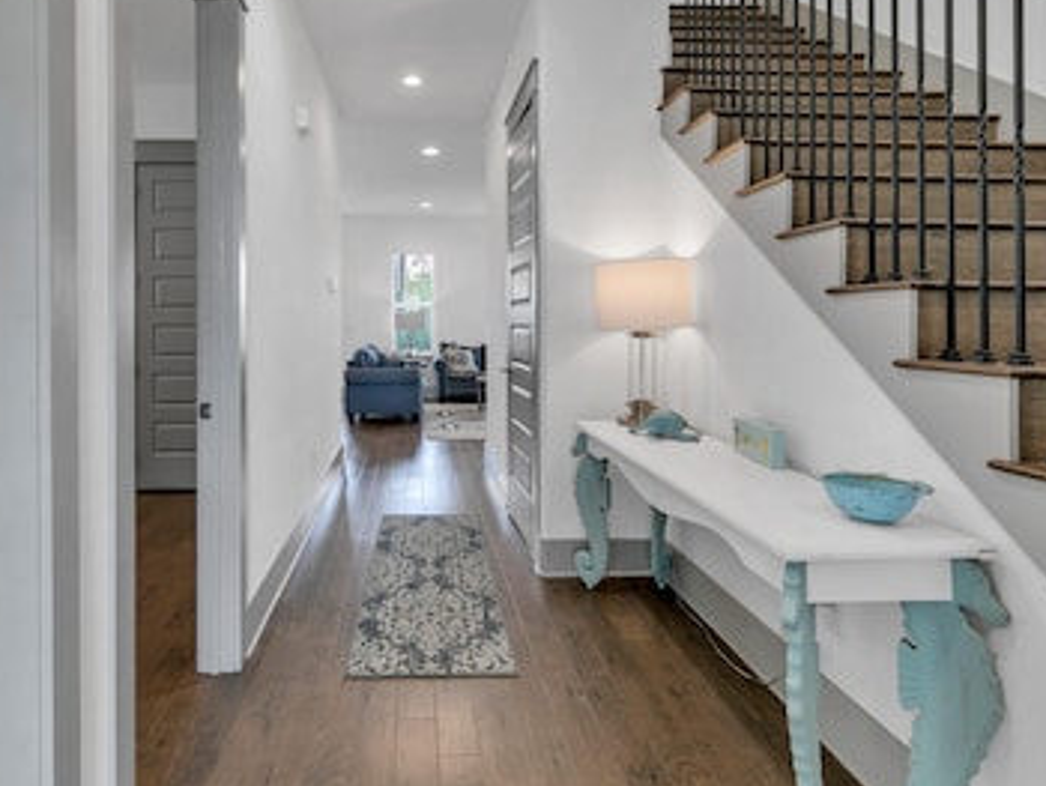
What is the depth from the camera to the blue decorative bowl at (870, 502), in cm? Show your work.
Opposite edges: (821, 478), (929, 496)
Physical span parallel to the image plane ≈ 22.3 cm
Apparent span = √((929 - 821)² + (496 - 478)²) = 109 px
Focal length ≈ 750 px
Distance from the camera = focal length × physical span / apparent span = 750 × 22.3 / 109 = 153.4 cm
